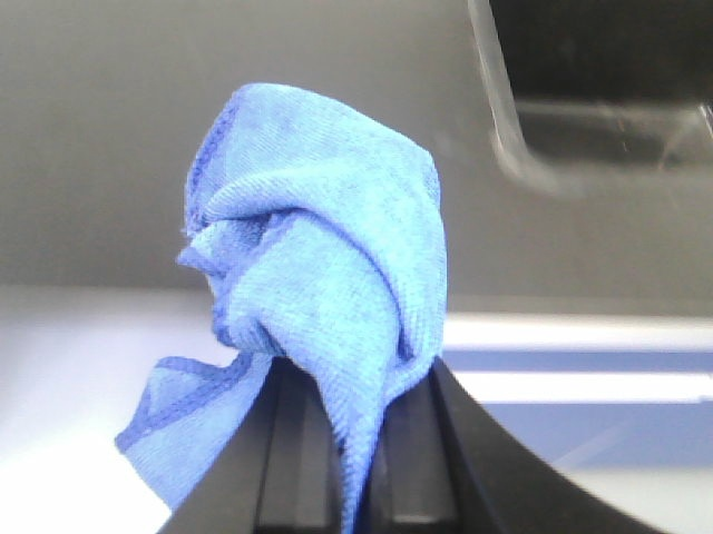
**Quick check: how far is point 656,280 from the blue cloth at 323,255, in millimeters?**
It comes to 395 mm.

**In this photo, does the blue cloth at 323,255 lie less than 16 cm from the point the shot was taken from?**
yes

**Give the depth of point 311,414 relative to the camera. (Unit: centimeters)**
About 8.9 cm from the camera.

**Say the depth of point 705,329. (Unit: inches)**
16.4 in.

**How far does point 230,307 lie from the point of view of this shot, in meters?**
Its depth is about 0.099 m.

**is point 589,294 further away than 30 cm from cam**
yes

